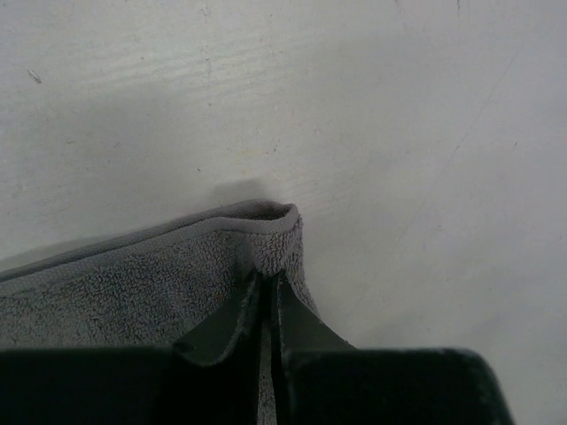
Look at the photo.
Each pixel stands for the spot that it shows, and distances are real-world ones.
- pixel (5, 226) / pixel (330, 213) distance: 5.4 inches
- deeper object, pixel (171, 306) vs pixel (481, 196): pixel (481, 196)
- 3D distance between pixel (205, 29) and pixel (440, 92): 5.0 inches
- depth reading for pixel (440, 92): 7.3 inches
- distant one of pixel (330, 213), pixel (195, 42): pixel (330, 213)
